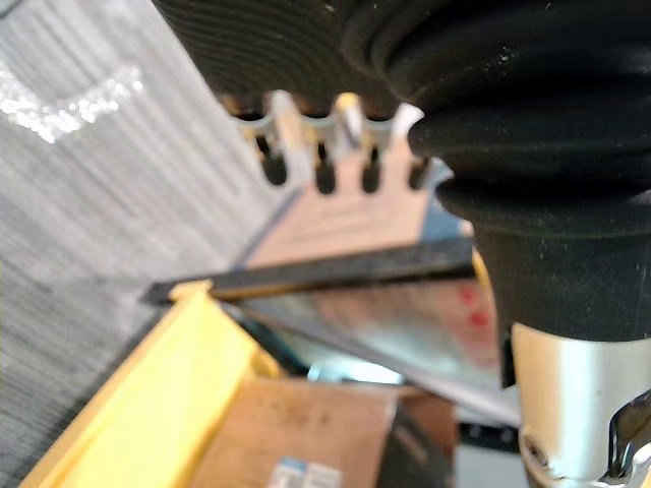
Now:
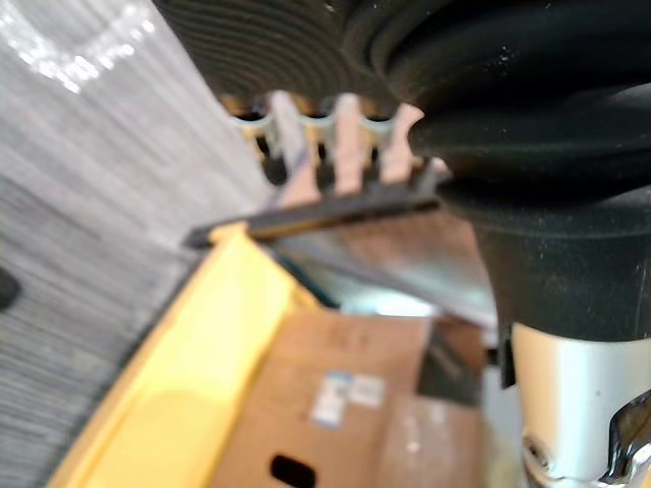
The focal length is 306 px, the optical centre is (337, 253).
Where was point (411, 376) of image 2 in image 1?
[372, 466]
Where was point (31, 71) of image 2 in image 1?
[7, 120]
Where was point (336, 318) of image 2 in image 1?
[297, 390]
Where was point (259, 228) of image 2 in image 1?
[224, 288]
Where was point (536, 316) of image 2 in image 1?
on the gripper
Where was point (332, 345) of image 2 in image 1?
[289, 423]
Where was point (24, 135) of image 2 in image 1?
out of view
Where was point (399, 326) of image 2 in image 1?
[362, 405]
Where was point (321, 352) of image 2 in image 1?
[278, 431]
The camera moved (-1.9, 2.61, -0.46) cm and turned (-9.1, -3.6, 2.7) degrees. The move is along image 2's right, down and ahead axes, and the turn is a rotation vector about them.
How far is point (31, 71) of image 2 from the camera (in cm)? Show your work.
In image 1: (7, 120)
Lens distortion: too large to triangulate
Depth ≈ 44.8 cm
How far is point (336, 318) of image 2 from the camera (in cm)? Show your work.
In image 1: (297, 390)
Lens distortion: small
Without the rotation = (297, 390) rotated by (9.1, 3.6, -2.7) degrees = (323, 336)
Parallax in y = 336 - 318 = 18 px
Pixels from centre = 336 - 253 = 83 px
Depth = (focal length · move down - pixels from centre · move ahead) / parallax = (306 · 2.61 - 83 · (-0.46)) / 18 = (798.66 - (-38.18)) / 18 = 836.84 / 18 = 46.5 cm
